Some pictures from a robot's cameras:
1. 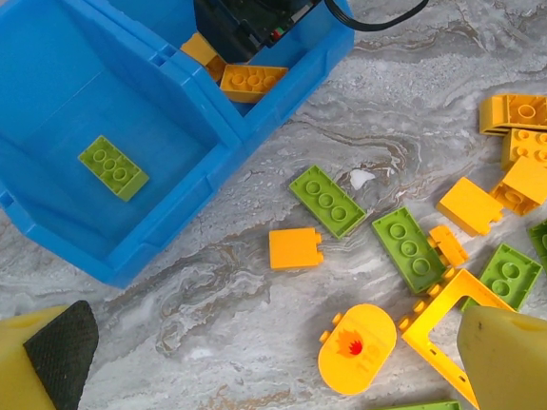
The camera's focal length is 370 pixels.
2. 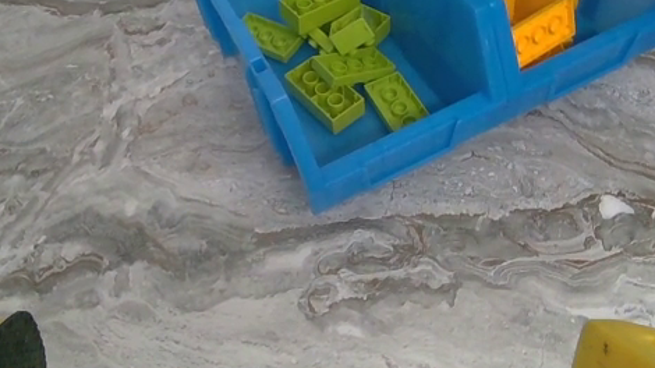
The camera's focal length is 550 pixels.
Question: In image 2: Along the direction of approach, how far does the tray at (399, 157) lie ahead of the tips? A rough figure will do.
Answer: 0.26m

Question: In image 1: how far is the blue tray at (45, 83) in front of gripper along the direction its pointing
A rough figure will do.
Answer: 0.32m

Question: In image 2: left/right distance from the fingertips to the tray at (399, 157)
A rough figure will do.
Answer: right: 0.07m

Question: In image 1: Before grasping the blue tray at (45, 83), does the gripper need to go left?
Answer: yes

